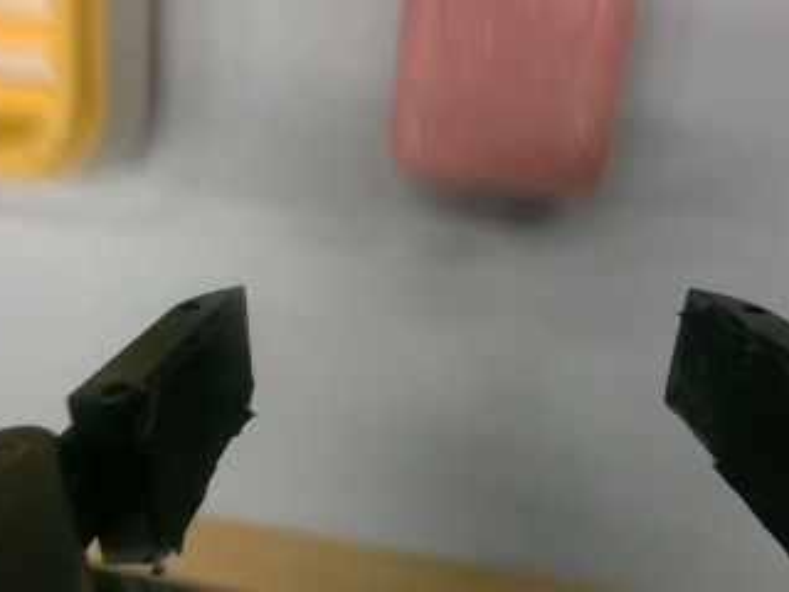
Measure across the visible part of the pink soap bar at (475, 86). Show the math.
Physical span ≈ 4.9 cm
Endpoints: (398, 78), (616, 102)
Span in the image = sqrt((616 - 398)^2 + (102 - 78)^2) = 219 px
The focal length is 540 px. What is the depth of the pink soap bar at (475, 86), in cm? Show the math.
Depth = focal length * physical span / span in the image = 540 * 4.9 / 219 = 12.1 cm
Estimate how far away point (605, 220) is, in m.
0.15
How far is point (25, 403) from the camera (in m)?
0.18
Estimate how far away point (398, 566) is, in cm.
17.9
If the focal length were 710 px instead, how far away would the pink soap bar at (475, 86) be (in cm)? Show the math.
Depth = focal length * physical span / span in the image = 710 * 4.9 / 219 = 15.9 cm
